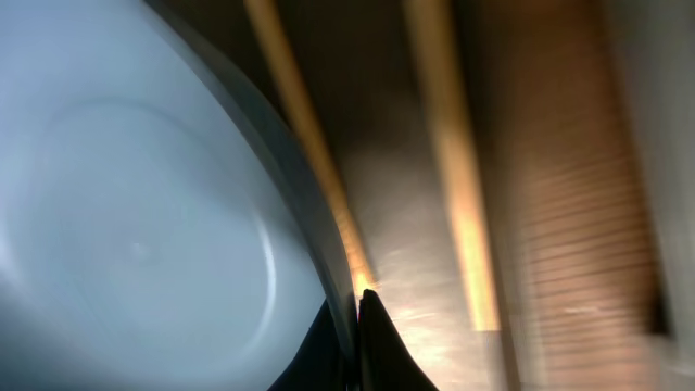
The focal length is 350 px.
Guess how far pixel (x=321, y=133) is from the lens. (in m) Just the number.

0.156

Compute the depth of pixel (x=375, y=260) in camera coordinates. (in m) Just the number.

0.163

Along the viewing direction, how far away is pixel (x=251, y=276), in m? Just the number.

0.148

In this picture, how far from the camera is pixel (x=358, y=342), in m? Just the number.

0.068

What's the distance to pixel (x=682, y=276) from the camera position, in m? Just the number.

0.142

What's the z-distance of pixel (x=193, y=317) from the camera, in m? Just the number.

0.155

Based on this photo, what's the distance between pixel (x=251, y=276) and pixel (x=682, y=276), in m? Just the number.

0.176

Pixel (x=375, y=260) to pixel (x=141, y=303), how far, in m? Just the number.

0.108

